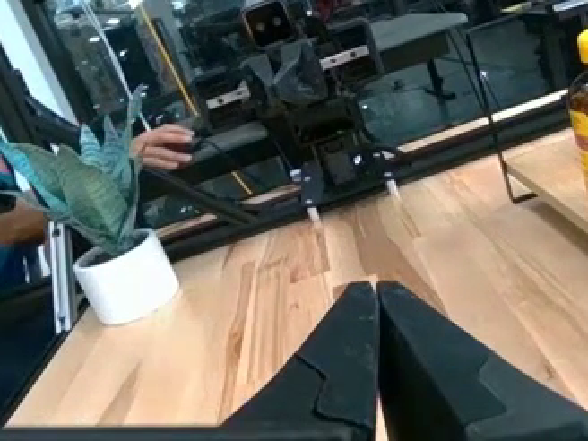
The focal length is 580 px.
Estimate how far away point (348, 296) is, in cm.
9.7
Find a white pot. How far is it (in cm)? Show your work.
Pixel: (129, 284)
Edges: (89, 296), (167, 260)
Size in pixels = √((167 − 89)² + (296 − 260)²) = 86 px
Real size ≈ 9.2 cm
Distance = focal length × real size ÷ size in pixels = 580 × 9.2 ÷ 86 = 62.0 cm
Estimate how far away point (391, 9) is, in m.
1.647
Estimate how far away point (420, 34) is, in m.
1.104
